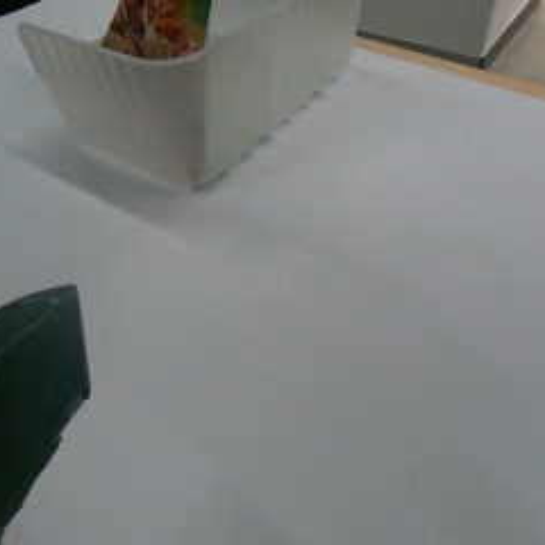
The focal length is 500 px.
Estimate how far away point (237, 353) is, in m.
0.239
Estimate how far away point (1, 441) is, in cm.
6.3
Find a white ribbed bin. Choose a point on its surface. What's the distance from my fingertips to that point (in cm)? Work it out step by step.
Where the fingertips would meet: pixel (324, 300), depth ≈ 11.2 cm
White ribbed bin: pixel (203, 96), depth ≈ 26.7 cm
Ahead = object depth - fingertip depth = 26.7 - 11.2 = 15.5 cm
Right of the fingertips ≈ -5.3 cm
Down from the fingertips ≈ -10.2 cm
Total distance = √(ahead² + right² + down²) = √(15.5² + (-5.3)² + (-10.2)²) = 19.3 cm
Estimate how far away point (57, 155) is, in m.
0.353
